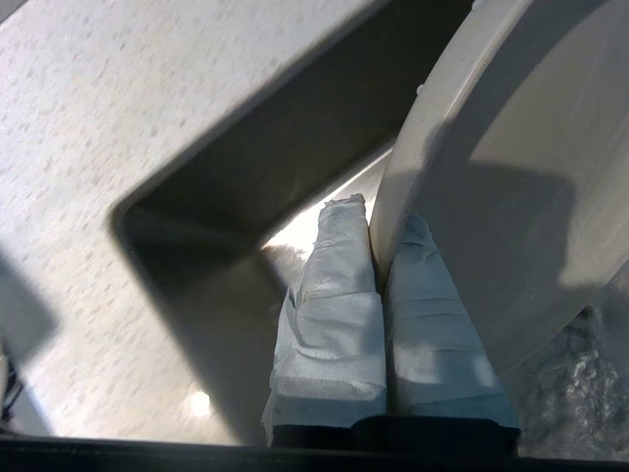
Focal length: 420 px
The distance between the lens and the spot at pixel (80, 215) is 10.7 in.
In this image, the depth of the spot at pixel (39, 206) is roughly 10.9 in.
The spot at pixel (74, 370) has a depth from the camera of 10.5 in.
